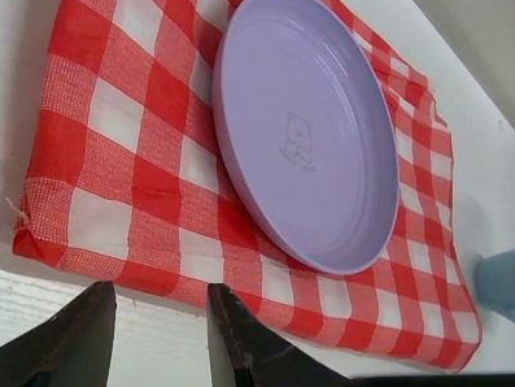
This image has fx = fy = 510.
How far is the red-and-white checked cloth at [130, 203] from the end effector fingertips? about 0.099 metres
